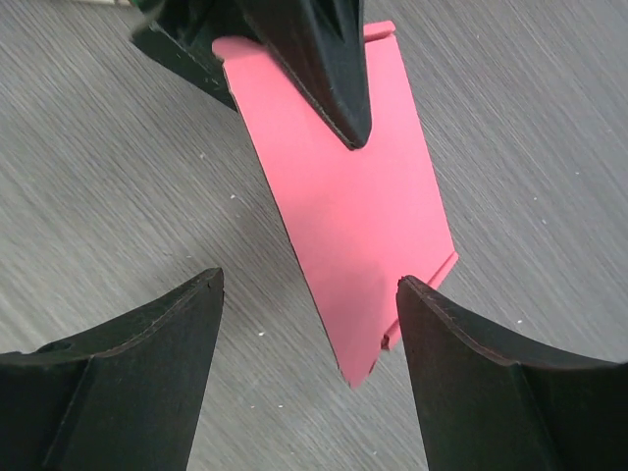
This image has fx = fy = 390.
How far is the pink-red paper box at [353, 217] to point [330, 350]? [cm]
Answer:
14.4 cm
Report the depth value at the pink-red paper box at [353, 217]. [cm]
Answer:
15.4 cm
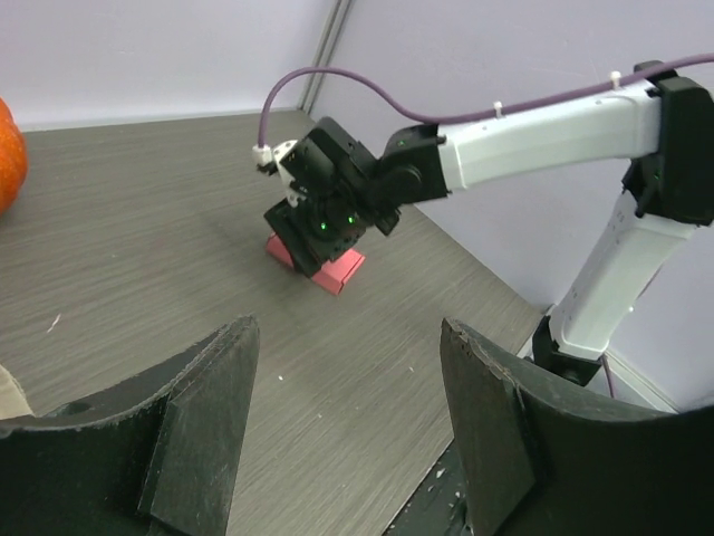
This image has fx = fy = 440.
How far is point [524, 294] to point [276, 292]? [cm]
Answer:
54.0 cm
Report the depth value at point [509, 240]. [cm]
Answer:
86.8 cm
